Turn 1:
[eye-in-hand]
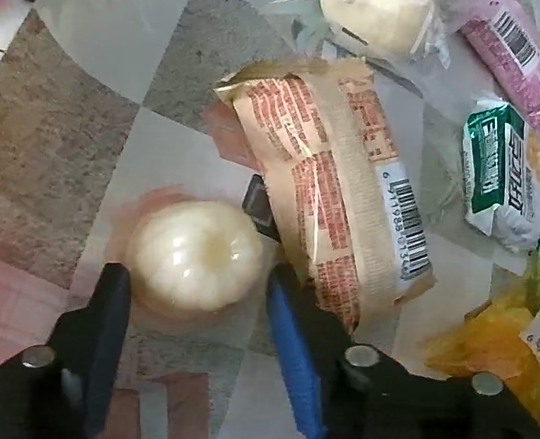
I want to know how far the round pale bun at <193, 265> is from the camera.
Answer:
approximately 11.9 centimetres
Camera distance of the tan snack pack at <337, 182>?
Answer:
approximately 12.5 centimetres
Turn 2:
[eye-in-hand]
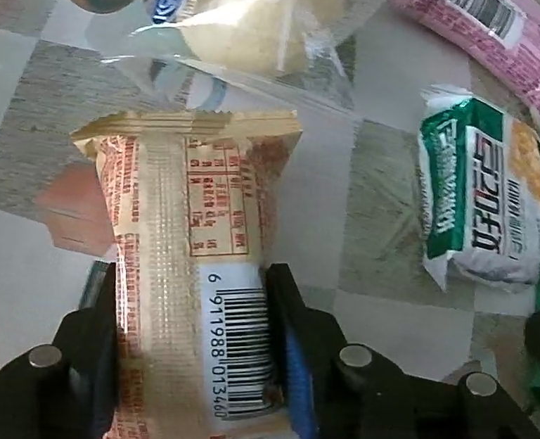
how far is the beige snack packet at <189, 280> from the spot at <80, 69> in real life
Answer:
approximately 9.4 centimetres
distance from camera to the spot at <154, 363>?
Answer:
approximately 8.9 centimetres
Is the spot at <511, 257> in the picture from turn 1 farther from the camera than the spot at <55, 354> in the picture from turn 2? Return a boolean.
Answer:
true
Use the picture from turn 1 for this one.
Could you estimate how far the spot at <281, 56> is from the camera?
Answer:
approximately 17.0 centimetres
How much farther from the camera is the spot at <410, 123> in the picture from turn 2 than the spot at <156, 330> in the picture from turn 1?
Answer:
3.6 centimetres
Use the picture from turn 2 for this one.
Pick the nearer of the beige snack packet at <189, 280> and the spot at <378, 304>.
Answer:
the beige snack packet at <189, 280>
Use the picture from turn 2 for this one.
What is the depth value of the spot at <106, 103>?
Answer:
approximately 13.7 centimetres
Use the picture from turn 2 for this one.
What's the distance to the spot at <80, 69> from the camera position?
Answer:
approximately 13.7 centimetres
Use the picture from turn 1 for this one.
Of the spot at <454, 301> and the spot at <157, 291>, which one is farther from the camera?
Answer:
the spot at <454, 301>
